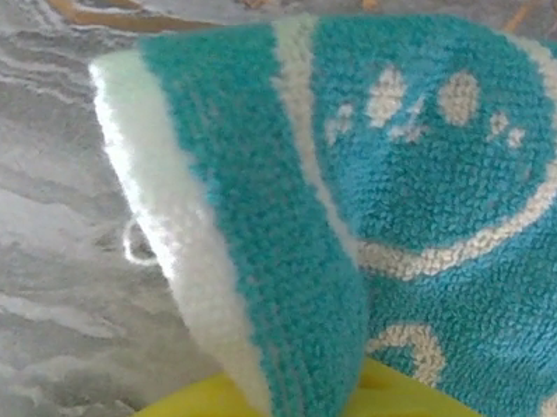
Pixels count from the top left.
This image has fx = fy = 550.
Input: Find a teal towel and give the pixel.
Output: <472, 196>
Input: what depth is point <122, 86> at
(Unit: millimeters)
Output: ~68 mm
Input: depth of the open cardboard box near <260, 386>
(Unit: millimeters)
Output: Not in the image
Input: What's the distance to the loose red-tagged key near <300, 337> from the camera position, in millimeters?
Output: Not in the image
